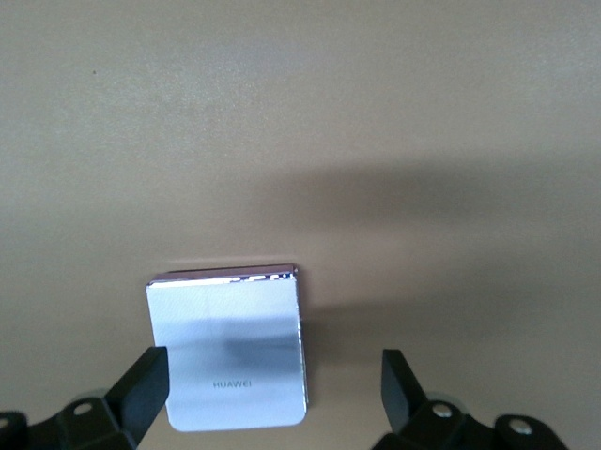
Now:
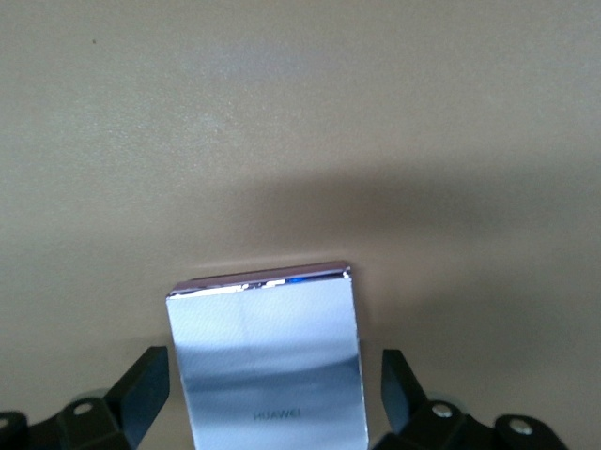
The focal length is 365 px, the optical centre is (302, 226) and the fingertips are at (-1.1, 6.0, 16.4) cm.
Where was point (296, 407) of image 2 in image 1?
[247, 377]
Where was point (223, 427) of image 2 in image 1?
[188, 391]
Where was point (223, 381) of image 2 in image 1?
[189, 355]
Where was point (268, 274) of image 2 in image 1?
[231, 271]
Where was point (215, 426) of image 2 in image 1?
[182, 390]
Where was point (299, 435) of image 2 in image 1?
[249, 399]
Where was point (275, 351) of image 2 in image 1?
[232, 333]
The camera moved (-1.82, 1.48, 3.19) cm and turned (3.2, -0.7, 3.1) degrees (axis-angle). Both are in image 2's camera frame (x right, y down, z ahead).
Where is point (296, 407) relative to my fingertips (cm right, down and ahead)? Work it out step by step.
Match in image 1: (247, 377)
Lens distortion: small
Without the rotation = (247, 377) rotated by (-3.2, 0.7, -3.1) degrees = (259, 404)
Parallax in x = 259 − 296 = -37 px
Pixels from centre = 259 − 302 = -43 px
Depth = (focal length × move right − pixels from centre × move ahead) / parallax = (365 × (-1.82) − (-43) × 3.19) / (-37) = (-664.3 − (-137.17)) / (-37) = -527.13 / (-37) = 14.2 cm
Right of the camera = (x − centre x) × depth / focal length = (296 − 302) × 14.2 / 365 = -0.2 cm
Down from the camera = (y − centre y) × depth / focal length = (407 − 226) × 14.2 / 365 = 7.0 cm
Offset = (right, down, depth) − fingertips = (-0.2, 7.0, 14.2) − (-1.1, 6.0, 16.4) = (0.9, 1.0, -2.2) cm
Would closing now pinch that exact spot? yes
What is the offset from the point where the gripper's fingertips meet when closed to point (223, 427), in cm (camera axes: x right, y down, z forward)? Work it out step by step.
Match in image 1: (188, 391)
Lens distortion: small
Without the rotation = (188, 391) rotated by (-3.2, 0.7, -3.1) degrees = (200, 422)
Parallax in x = 200 − 223 = -23 px
Pixels from centre = 200 − 302 = -102 px
Depth = (focal length × move right − pixels from centre × move ahead) / parallax = (365 × (-1.82) − (-102) × 3.19) / (-23) = (-664.3 − (-325.38)) / (-23) = -338.92 / (-23) = 14.7 cm
Right of the camera ≈ -3.3 cm
Down from the camera ≈ 8.2 cm
Offset = (right, down, depth) − fingertips = (-3.3, 8.2, 14.7) − (-1.1, 6.0, 16.4) = (-2.2, 2.2, -1.7) cm
Would closing now pinch that exact spot? no
